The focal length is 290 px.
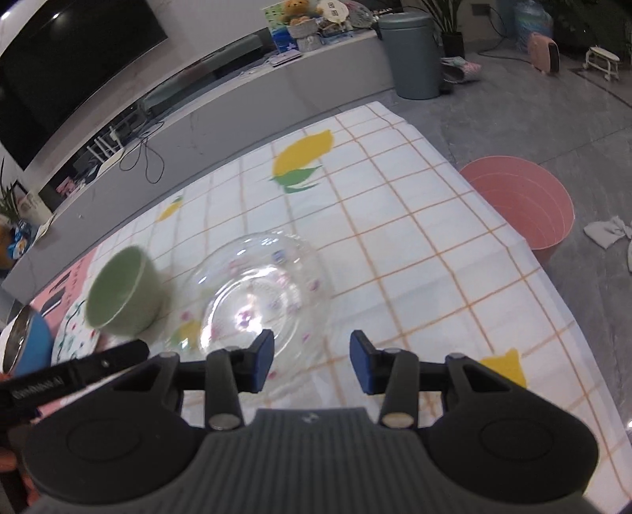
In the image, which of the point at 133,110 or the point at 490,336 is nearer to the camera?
the point at 490,336

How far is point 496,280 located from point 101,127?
74.16 inches

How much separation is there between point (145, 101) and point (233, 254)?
157.9 centimetres

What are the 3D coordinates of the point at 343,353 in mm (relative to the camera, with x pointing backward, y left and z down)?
(-191, -21, 58)

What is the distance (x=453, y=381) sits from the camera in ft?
0.230

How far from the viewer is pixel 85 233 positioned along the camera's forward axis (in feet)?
4.613

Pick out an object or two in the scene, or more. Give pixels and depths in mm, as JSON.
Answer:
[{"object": "pink bucket", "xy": [521, 205], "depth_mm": 482}]

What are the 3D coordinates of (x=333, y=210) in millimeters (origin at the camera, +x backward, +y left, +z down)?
(-273, -20, -51)

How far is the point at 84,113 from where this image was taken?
3.685 feet

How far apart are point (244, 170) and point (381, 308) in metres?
0.278

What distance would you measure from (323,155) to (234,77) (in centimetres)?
133.9

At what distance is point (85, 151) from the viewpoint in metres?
1.290

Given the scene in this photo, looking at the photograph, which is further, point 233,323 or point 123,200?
point 123,200

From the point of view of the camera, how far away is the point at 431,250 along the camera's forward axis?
21.3cm

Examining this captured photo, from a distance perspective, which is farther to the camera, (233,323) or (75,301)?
(75,301)

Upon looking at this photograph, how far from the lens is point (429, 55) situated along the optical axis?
0.955 m

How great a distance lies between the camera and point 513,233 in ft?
0.631

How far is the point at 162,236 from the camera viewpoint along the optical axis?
35.9cm
